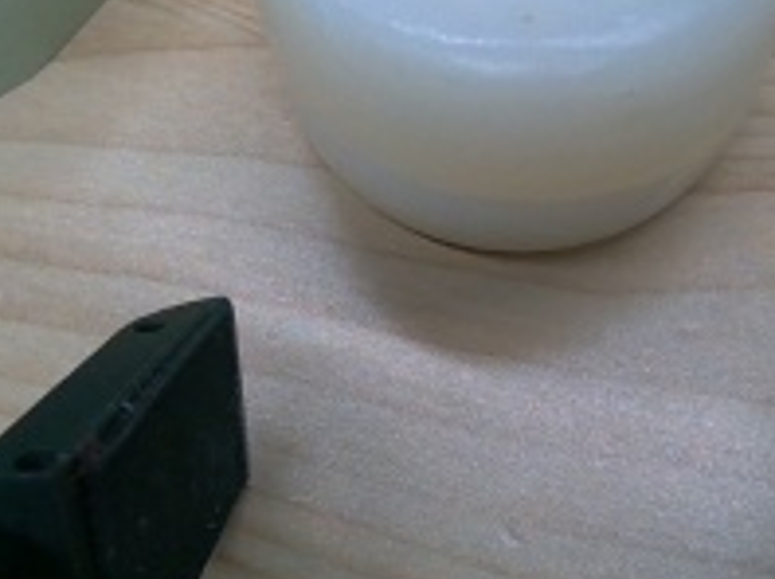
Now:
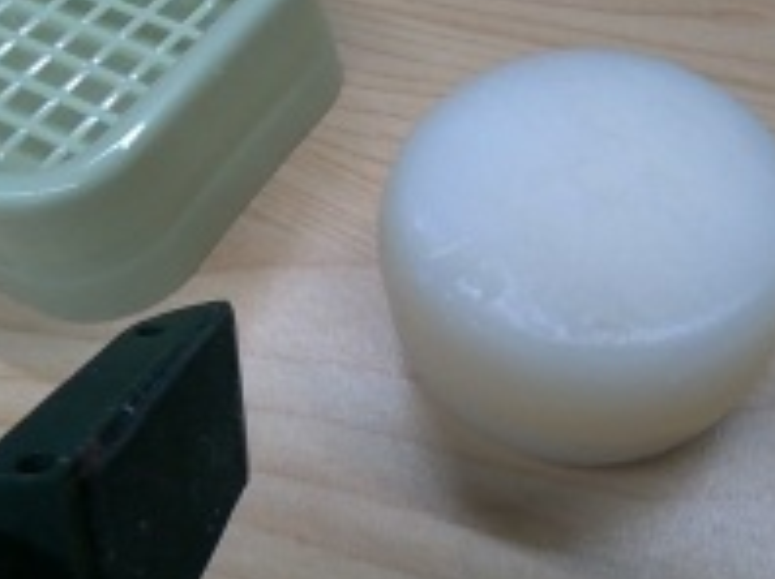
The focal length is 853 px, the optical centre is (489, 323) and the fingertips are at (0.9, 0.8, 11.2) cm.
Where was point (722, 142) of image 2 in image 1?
out of view
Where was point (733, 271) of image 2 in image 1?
out of view
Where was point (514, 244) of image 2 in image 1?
out of view
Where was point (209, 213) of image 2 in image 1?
out of view
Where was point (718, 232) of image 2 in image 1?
out of view
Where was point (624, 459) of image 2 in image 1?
[571, 244]
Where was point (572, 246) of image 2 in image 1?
out of view
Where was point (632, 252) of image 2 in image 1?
out of view
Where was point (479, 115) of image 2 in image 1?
out of view
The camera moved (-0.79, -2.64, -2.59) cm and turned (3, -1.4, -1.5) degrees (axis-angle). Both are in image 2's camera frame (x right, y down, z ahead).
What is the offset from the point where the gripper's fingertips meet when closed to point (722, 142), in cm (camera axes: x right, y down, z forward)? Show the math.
In image 1: out of view, so can't triangulate
Depth ≈ 12.7 cm
Right of the camera = (x - centre x) * depth / focal length = (722 - 489) * 12.7 / 853 = 3.5 cm
Down from the camera = (y - centre y) * depth / focal length = (142 - 323) * 12.7 / 853 = -2.7 cm
Offset = (right, down, depth) - fingertips = (3.5, -2.7, 12.7) - (0.9, 0.8, 11.2) = (2.6, -3.5, 1.5) cm
Would the fingertips close on that exact spot? no
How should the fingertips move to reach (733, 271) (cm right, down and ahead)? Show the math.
In image 1: out of view, so can't triangulate
Depth ≈ 11.8 cm
Right of the camera = (x - centre x) * depth / focal length = (733 - 489) * 11.8 / 853 = 3.4 cm
Down from the camera = (y - centre y) * depth / focal length = (271 - 323) * 11.8 / 853 = -0.7 cm
Offset = (right, down, depth) - fingertips = (3.4, -0.7, 11.8) - (0.9, 0.8, 11.2) = (2.5, -1.5, 0.6) cm
Would the fingertips close on that exact spot? maybe
